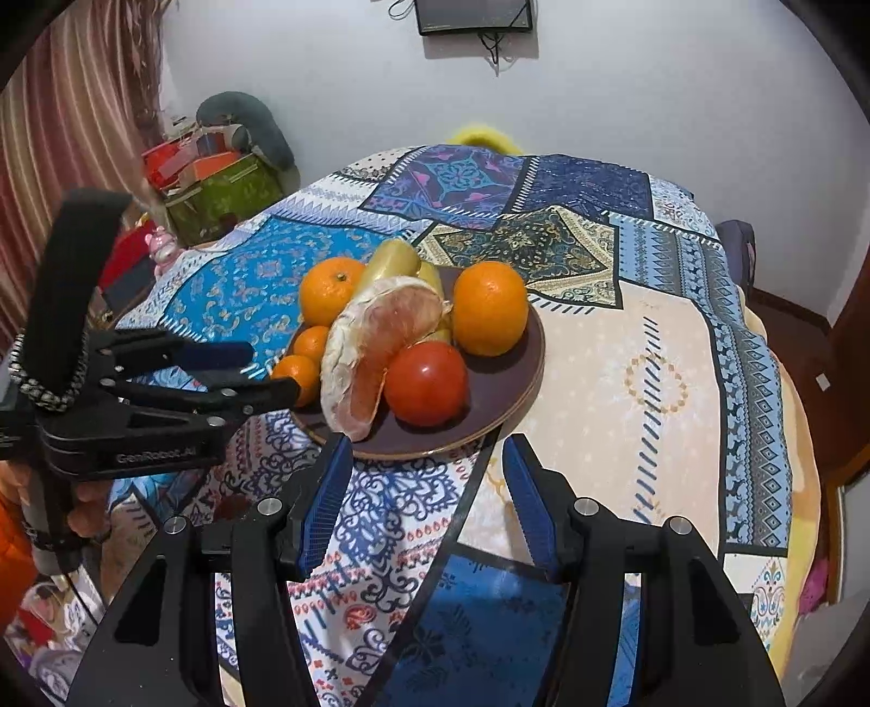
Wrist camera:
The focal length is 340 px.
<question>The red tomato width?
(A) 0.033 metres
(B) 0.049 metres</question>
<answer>(B)</answer>
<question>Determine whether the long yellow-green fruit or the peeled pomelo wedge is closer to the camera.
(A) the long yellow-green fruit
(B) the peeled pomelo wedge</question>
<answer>(B)</answer>
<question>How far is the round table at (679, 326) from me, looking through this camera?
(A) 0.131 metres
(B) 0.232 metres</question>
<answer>(B)</answer>
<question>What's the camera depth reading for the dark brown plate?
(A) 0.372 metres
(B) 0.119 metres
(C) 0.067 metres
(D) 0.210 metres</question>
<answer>(D)</answer>
